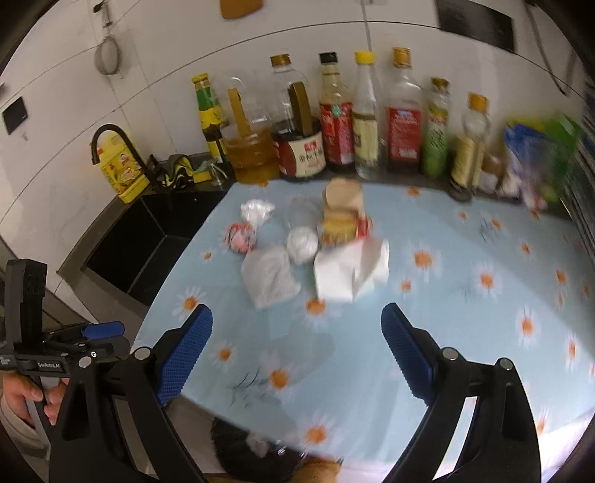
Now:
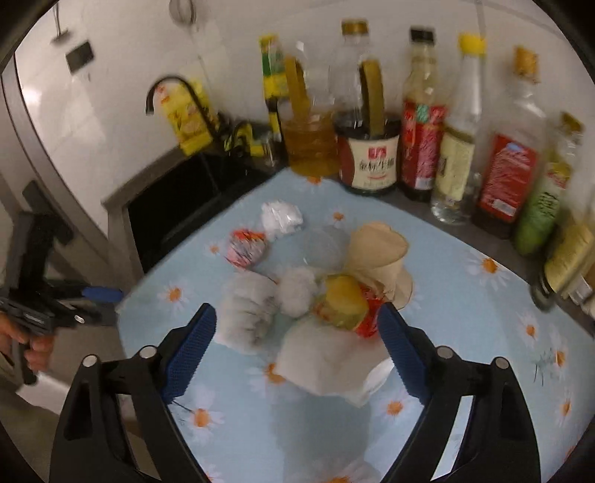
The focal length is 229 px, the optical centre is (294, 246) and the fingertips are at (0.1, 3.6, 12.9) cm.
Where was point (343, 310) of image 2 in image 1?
[343, 229]
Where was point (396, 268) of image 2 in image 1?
[361, 200]
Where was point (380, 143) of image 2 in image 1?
[311, 139]
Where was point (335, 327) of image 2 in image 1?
[342, 246]
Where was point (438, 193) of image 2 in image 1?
[359, 160]
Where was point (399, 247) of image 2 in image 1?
[356, 187]
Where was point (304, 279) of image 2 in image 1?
[304, 231]
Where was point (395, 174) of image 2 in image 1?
[324, 158]
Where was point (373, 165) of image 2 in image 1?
[309, 156]
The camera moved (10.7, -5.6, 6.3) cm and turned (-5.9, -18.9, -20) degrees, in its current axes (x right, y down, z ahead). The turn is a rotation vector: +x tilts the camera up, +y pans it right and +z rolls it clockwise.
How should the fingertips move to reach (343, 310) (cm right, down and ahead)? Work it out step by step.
Match in image 1: (343, 229)
Lens distortion: small
Corrected for the turn = (343, 229) rotated by (5.9, 18.9, 20) degrees = (439, 236)
Disparity in x = 439 − 343 = 96 px
Pixels from centre = 439 − 294 = 145 px
Depth = (focal length × move right − pixels from centre × move ahead) / disparity = (229 × 10.7 − 145 × 6.3) / 96 = (2450.3 − 913.5) / 96 = 1536.8 / 96 = 16.0 cm
Right of the camera ≈ 3.6 cm
Down from the camera ≈ 4.7 cm
Offset = (right, down, depth) − fingertips = (3.6, 4.7, 16.0) − (0.1, 3.6, 12.9) = (3.5, 1.1, 3.1) cm
If I closed now, would that point be between the fingertips? no
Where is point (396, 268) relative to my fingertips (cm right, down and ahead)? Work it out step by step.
Match in image 1: (361, 200)
Lens distortion: small
Corrected for the turn = (361, 200) rotated by (5.9, 18.9, 20) degrees = (477, 211)
Disparity in x = 477 − 396 = 81 px
Pixels from centre = 477 − 294 = 183 px
Depth = (focal length × move right − pixels from centre × move ahead) / disparity = (229 × 10.7 − 183 × 6.3) / 81 = (2450.3 − 1152.9) / 81 = 1297.4 / 81 = 16.0 cm
Right of the camera ≈ 7.7 cm
Down from the camera ≈ 1.7 cm
Offset = (right, down, depth) − fingertips = (7.7, 1.7, 16.0) − (0.1, 3.6, 12.9) = (7.6, -1.9, 3.1) cm
If I closed now, would that point be between the fingertips? no
